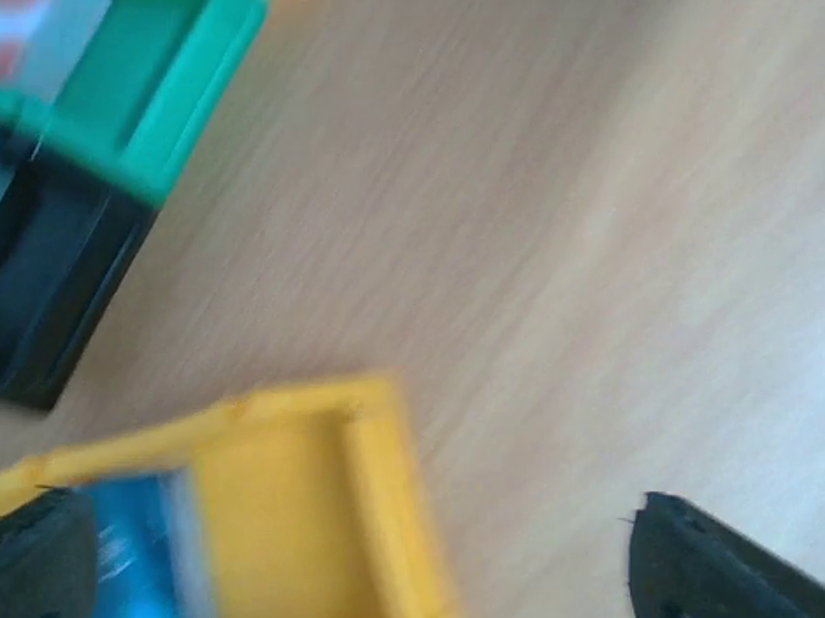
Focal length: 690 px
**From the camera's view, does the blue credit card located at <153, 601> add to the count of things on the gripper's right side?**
no

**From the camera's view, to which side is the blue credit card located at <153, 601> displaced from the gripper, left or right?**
left

